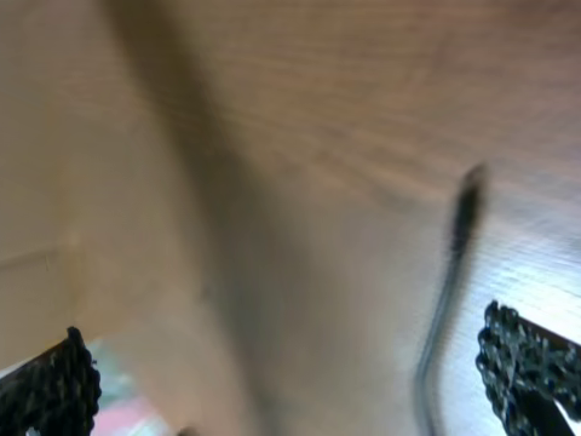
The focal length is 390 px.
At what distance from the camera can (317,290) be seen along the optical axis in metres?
0.258

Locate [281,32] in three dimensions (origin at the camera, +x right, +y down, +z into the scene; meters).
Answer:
(-0.006, -0.109, 0.229)

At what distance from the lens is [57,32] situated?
46.2 centimetres

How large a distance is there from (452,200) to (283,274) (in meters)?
0.131

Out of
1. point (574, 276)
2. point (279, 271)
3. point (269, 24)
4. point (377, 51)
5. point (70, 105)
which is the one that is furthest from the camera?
point (70, 105)

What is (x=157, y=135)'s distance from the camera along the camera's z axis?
1.155ft

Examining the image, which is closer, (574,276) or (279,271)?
(574,276)

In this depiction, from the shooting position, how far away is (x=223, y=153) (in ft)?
0.960

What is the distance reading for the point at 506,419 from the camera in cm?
8.2

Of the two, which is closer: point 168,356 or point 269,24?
point 269,24

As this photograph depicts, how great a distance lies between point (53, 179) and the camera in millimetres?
605

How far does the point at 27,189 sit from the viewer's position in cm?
61.0

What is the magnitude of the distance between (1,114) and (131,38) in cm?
35.4

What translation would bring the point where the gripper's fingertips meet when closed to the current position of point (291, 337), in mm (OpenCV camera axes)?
(5, 53, 194)

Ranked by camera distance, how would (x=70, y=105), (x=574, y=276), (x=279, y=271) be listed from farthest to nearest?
(x=70, y=105) > (x=279, y=271) > (x=574, y=276)

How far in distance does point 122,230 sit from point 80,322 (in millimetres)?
338

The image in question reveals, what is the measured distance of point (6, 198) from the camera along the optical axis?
0.593 m

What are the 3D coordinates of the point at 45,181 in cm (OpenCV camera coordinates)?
(-40.4, -6.1, 62.6)

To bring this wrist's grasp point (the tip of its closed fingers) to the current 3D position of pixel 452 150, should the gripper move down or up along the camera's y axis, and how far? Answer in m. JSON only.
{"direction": "up", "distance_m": 0.065}

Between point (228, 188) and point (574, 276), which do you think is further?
point (228, 188)

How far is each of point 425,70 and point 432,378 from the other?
15.8 cm

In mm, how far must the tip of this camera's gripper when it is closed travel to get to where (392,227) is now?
132

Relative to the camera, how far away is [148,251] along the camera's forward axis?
423 millimetres

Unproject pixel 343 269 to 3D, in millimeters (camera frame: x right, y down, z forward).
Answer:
(32, 31, 240)

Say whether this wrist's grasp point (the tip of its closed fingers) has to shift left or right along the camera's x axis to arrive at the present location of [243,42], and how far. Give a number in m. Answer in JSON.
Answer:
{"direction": "left", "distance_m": 0.026}

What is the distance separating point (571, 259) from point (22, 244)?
72.7 cm

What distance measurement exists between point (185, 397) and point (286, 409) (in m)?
0.181
